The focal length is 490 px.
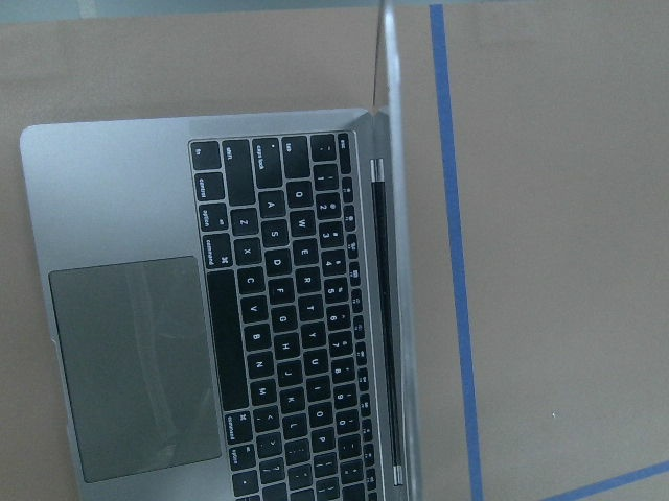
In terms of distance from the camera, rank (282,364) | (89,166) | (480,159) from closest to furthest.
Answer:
(89,166), (282,364), (480,159)

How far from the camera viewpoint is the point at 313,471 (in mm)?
344

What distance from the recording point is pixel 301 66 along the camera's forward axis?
0.323 metres

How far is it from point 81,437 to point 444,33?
364mm

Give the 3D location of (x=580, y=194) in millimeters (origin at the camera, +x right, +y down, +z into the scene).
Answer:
(191, -45, 377)

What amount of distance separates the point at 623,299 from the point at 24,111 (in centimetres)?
45.5

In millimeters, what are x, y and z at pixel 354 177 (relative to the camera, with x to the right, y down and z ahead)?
(14, -51, 331)

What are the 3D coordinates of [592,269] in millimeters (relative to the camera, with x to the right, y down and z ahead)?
(206, 14, 388)

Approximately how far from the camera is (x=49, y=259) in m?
0.297

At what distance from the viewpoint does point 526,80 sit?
0.356m

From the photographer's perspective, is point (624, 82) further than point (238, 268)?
Yes

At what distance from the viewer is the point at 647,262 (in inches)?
15.64

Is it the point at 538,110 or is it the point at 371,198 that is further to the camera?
the point at 538,110

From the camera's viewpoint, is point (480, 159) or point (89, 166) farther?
point (480, 159)

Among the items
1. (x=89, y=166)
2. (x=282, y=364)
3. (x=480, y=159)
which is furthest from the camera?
(x=480, y=159)

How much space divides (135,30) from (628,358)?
1.468ft

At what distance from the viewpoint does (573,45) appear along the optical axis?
1.181 feet

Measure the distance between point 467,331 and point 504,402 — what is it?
7.0 centimetres

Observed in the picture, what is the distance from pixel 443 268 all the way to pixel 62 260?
0.844 ft

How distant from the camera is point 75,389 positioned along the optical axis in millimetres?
308

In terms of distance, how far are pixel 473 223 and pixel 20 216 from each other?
302 millimetres

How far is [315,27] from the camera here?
321mm

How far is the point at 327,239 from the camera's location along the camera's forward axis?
0.328 metres
